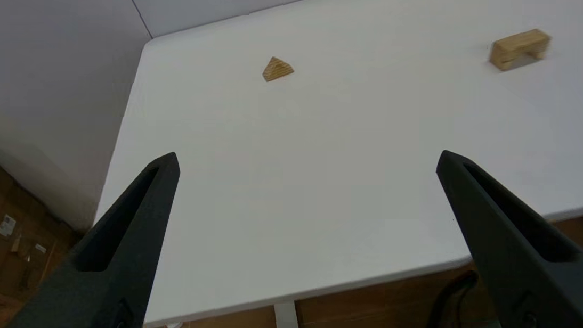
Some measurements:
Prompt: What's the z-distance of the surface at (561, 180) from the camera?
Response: 34.4 centimetres

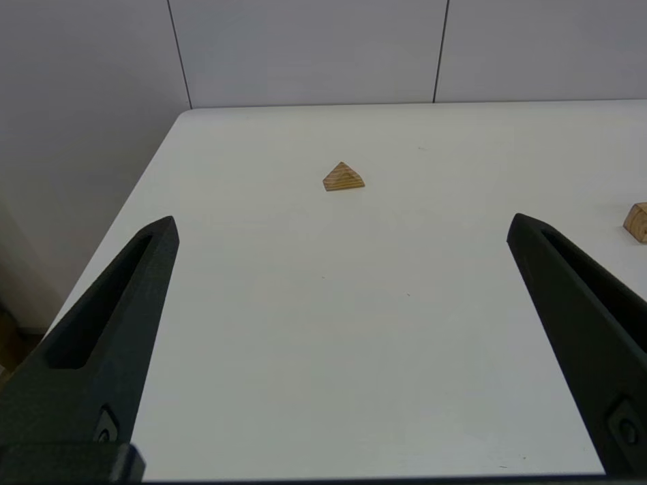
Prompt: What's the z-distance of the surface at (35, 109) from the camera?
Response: 74.0 centimetres

